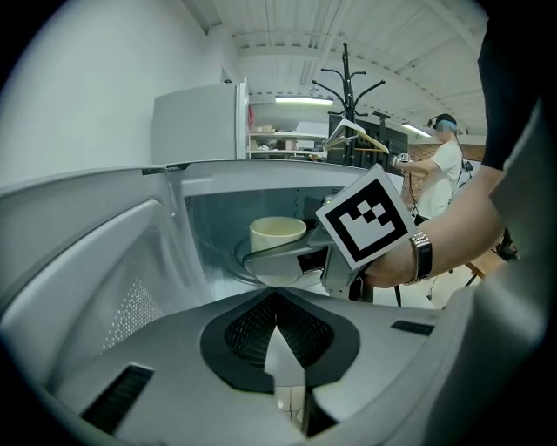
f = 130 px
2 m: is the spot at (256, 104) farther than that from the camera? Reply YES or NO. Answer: YES
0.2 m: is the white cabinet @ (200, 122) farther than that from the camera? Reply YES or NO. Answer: YES
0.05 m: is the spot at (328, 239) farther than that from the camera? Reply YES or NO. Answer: YES
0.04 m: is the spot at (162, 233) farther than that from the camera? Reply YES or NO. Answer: YES
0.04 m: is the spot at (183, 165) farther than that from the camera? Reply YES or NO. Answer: YES
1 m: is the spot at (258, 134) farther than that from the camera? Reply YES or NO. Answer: YES
